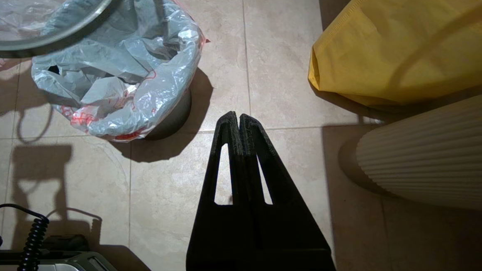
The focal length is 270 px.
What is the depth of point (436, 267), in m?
0.611
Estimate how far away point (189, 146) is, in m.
0.668
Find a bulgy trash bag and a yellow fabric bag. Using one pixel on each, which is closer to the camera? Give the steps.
Bulgy trash bag: pixel (115, 78), depth ~ 54.3 cm
Yellow fabric bag: pixel (396, 55), depth ~ 47.4 cm
Compare the depths: 47.4 < 54.3
Answer: yellow fabric bag
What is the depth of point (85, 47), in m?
0.495
